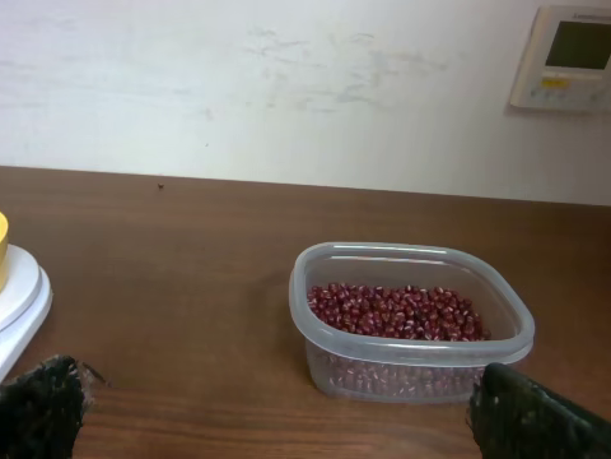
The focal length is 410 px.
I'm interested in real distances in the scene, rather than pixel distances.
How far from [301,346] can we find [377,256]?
9.6 centimetres

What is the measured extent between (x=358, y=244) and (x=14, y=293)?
271 millimetres

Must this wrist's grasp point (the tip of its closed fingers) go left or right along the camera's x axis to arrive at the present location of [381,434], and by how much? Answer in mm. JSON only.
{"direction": "right", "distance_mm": 56}

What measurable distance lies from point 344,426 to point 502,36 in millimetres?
513

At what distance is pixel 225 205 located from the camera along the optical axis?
0.546 metres

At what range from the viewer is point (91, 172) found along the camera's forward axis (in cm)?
59.8

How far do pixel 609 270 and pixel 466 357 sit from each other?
36.0 cm

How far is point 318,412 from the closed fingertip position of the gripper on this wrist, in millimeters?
213

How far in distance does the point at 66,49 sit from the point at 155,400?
0.475m

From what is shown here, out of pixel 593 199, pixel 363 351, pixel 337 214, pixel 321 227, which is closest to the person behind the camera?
pixel 363 351

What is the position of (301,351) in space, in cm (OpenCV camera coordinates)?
(-0.4, 9.8, 33.5)

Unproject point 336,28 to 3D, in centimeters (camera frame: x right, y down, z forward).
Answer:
(3.9, -25.6, 52.8)

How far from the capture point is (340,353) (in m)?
0.249

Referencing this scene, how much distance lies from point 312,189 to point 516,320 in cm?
37.8

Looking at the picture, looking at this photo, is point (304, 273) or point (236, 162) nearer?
point (304, 273)

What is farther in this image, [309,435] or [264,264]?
[264,264]

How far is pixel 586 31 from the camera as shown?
1.740 feet

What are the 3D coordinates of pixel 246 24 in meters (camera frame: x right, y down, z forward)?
(-0.076, -0.260, 0.519)

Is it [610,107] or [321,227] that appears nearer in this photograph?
[321,227]

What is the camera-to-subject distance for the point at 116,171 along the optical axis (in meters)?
0.606

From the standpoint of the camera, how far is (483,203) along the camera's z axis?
63.8 cm

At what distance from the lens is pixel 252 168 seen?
61.6 centimetres

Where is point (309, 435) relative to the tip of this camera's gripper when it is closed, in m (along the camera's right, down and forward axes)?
(0.008, 0.100, 0.175)

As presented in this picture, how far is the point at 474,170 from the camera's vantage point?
2.080 ft

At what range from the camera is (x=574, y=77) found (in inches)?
22.03

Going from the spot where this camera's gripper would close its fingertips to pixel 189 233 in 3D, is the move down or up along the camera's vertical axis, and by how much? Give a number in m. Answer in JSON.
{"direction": "up", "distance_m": 0.029}

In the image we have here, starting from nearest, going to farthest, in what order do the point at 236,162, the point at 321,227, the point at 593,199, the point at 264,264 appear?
1. the point at 264,264
2. the point at 321,227
3. the point at 236,162
4. the point at 593,199
